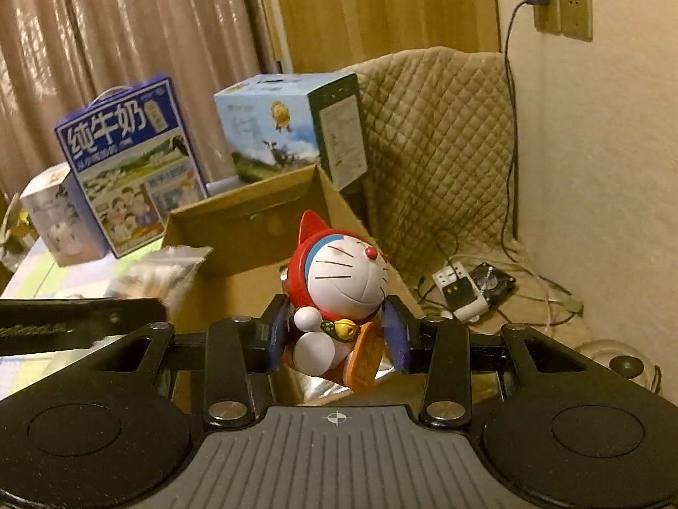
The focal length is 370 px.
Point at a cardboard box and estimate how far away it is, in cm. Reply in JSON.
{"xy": [250, 225], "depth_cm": 49.6}
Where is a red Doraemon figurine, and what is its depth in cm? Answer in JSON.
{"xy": [338, 277], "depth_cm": 12.9}
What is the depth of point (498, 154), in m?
0.83
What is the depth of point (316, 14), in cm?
67.9
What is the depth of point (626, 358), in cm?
37.1
